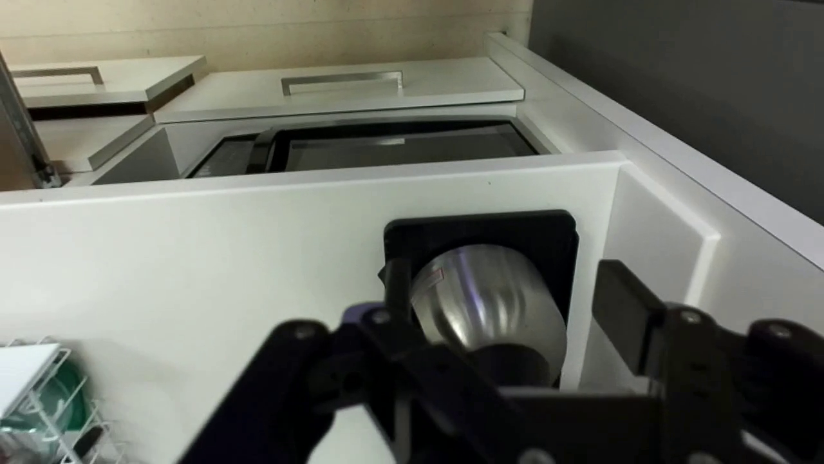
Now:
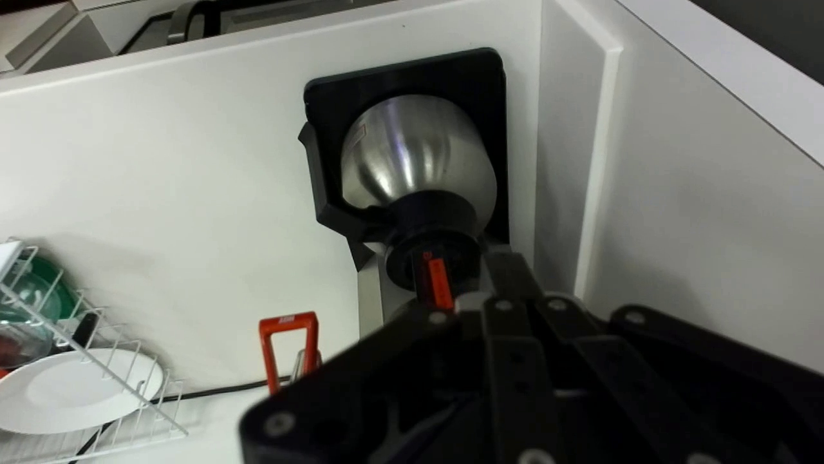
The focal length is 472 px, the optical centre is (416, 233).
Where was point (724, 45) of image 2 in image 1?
out of view
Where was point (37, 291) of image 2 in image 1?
[60, 400]
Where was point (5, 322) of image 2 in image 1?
[6, 429]
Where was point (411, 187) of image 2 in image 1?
[487, 339]
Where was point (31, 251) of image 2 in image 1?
[63, 354]
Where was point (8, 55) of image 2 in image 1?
[90, 158]
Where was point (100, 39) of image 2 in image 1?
[169, 149]
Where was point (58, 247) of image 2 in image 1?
[90, 352]
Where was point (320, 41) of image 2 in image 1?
[408, 187]
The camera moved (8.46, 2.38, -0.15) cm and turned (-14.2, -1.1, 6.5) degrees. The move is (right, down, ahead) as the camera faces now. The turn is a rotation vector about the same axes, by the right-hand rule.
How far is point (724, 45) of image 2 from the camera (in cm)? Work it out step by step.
Same point in image 1: out of view, so can't triangulate
Depth ≈ 28.6 cm
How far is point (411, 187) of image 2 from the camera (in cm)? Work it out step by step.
Same point in image 1: (487, 339)
Lens distortion: small
Corrected for the turn = (487, 339) rotated by (14.2, 1.1, -6.5) degrees = (499, 212)
Disparity in x = 499 − 411 = 88 px
Pixels from centre = 499 − 416 = 83 px
Depth = (focal length × move right − pixels from centre × move ahead) / disparity = (472 × 8.46 − 83 × (-0.15)) / 88 = (3993.12 − (-12.45)) / 88 = 4005.57 / 88 = 45.5 cm
